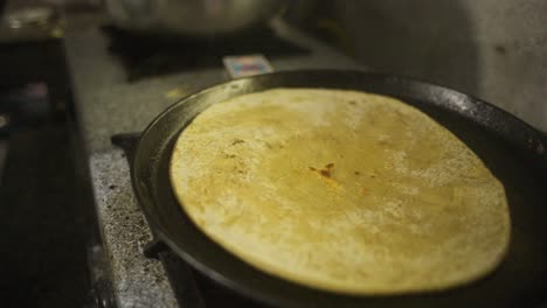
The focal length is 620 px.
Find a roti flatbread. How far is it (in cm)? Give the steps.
Pixel: (340, 191)
Endpoints: (174, 152), (509, 231)
Apparent size = √((509 - 174)² + (231 - 152)²) = 344 px
True size ≈ 21.0 cm
Depth = focal length × true size / apparent size = 620 × 21.0 / 344 = 37.8 cm
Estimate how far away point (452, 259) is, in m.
0.34
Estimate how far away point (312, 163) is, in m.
0.40
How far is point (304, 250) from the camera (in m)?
0.34
